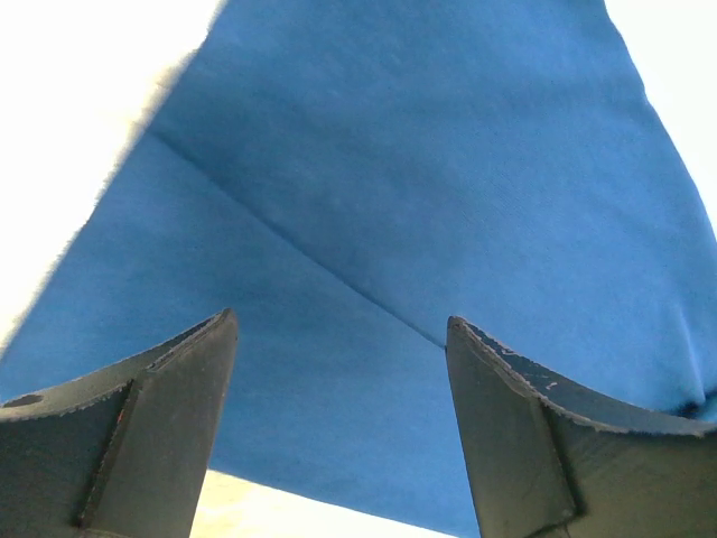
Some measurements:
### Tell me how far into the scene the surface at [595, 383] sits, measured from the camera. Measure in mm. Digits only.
327

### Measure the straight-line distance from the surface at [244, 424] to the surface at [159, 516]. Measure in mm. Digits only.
143

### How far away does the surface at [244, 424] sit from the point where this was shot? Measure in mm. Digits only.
233

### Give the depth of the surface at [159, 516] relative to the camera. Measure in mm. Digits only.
94

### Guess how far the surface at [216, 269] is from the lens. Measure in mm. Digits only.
197

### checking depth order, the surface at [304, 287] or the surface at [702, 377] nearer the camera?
surface at [304, 287]

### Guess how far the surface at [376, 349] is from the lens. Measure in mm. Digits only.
244

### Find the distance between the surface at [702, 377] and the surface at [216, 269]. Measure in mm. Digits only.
404

